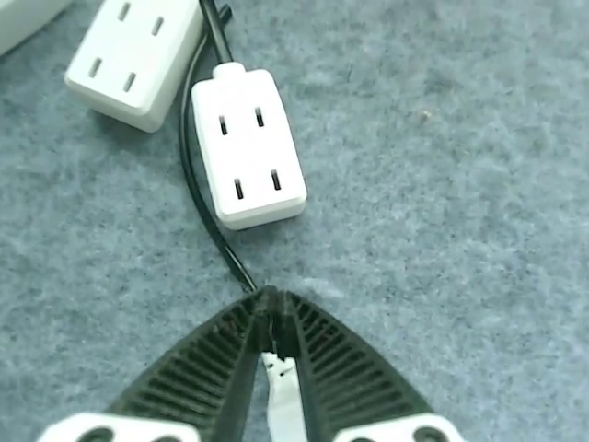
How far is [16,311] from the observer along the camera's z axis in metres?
0.142

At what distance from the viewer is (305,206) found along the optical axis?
5.92 inches

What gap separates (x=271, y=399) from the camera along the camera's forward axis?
133mm

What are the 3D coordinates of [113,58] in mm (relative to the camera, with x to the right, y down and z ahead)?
(-63, -54, 137)

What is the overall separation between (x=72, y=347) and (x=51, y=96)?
92 mm

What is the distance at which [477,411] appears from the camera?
0.456 feet

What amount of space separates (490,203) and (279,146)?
79mm

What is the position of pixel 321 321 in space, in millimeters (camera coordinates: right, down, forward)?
(4, 27, 110)

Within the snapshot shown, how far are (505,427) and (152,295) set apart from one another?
12.7cm

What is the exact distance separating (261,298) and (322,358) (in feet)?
0.100

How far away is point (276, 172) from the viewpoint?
0.133m

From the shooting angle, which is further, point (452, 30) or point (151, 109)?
point (452, 30)

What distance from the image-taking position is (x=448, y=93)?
0.519 ft

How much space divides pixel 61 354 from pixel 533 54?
0.204 meters

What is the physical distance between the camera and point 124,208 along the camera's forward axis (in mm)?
149

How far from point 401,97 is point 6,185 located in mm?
148

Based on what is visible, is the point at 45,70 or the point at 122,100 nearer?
the point at 122,100

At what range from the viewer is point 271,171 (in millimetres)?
133

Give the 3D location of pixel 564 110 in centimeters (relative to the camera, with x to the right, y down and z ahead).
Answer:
(9.8, -4.2, 15.7)

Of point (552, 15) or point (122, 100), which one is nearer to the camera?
point (122, 100)

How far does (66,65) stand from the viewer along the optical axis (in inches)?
6.22
